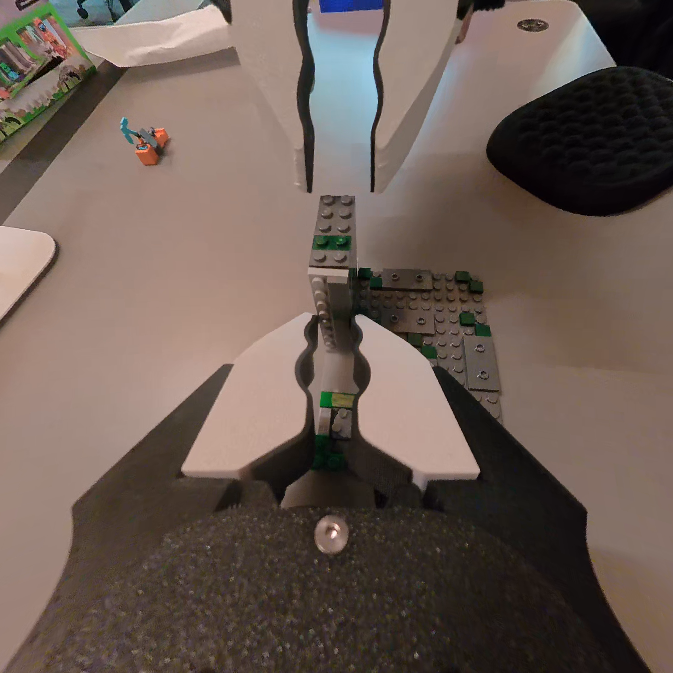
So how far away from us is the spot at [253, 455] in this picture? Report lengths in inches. Around 2.6 inches.
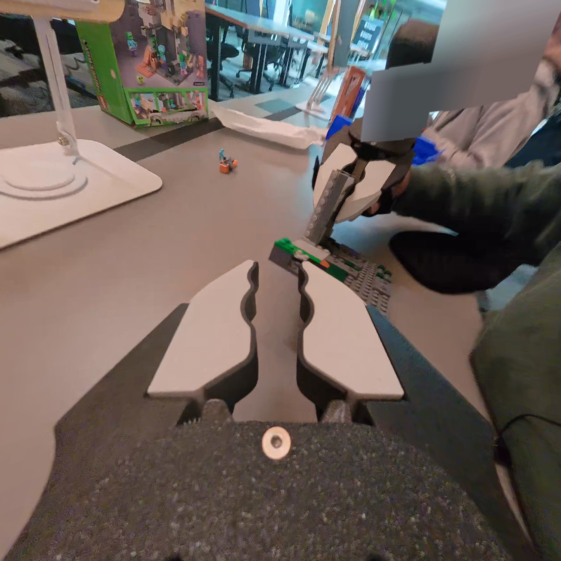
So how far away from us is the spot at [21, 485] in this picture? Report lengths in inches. Around 5.1 inches.
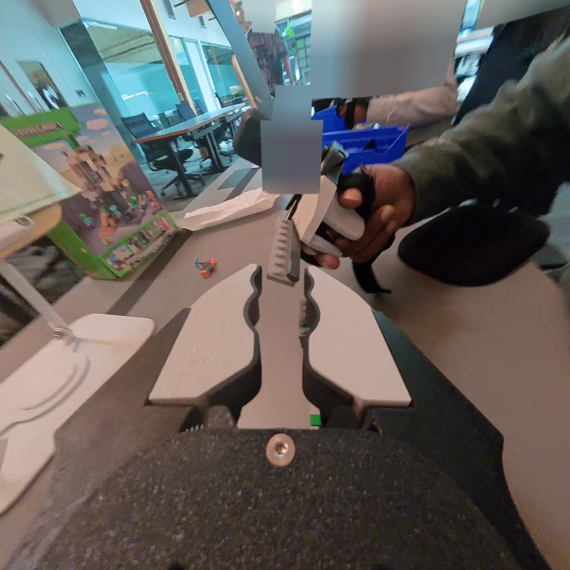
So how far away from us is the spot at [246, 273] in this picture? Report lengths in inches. Around 4.6 inches.
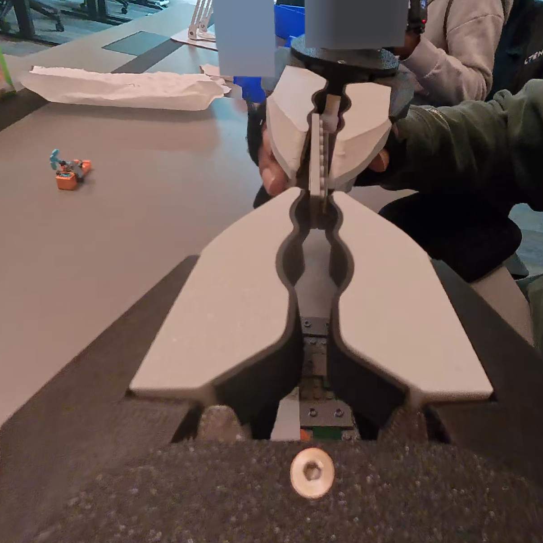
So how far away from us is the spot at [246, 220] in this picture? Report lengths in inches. Around 4.3 inches.
